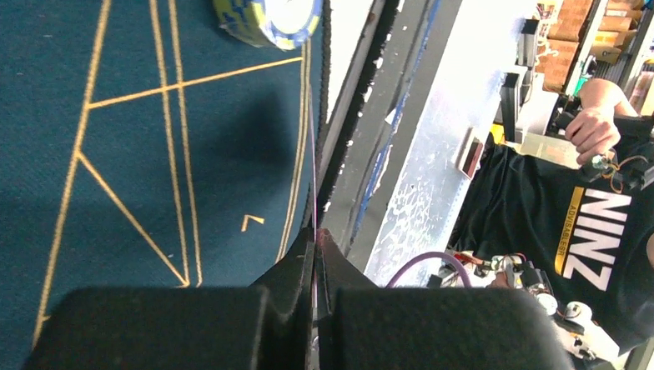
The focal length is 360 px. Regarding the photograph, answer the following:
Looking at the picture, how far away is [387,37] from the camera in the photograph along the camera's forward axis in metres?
0.269

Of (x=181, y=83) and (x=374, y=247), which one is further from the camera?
(x=374, y=247)

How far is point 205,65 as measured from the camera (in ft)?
0.468

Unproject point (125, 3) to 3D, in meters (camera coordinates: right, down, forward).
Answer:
(-0.064, -0.057, 0.111)

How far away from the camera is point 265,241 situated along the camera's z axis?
0.213 meters

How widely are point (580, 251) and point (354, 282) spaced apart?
111.8 centimetres

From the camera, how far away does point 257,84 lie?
0.553 feet

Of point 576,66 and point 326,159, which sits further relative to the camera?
point 576,66

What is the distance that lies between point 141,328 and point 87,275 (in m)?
0.123

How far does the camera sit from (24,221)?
107mm

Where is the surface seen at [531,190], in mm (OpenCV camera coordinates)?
(592, 16, 1038)

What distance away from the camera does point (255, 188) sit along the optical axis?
19.1 cm

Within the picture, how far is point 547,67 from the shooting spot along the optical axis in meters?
3.207

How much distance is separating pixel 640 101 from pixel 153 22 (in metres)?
3.835

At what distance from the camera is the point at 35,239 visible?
0.111 metres

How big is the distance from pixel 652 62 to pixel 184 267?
13.269 feet

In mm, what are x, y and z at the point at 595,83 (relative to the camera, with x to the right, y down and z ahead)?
(650, -246, 869)

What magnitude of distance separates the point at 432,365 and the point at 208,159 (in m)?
0.145

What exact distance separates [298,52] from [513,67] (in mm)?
713

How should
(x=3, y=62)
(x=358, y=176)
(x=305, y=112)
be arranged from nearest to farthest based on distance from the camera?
1. (x=3, y=62)
2. (x=305, y=112)
3. (x=358, y=176)

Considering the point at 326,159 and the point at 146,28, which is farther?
the point at 326,159

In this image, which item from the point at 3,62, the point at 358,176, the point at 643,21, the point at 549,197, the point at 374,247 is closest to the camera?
the point at 3,62

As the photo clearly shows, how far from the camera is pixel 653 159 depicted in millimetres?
687
